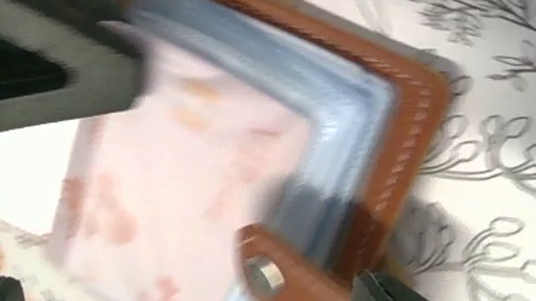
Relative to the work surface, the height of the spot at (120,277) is 1.6 cm.
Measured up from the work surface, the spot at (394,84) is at 0.0 cm.
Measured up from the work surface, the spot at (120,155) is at 1.6 cm.
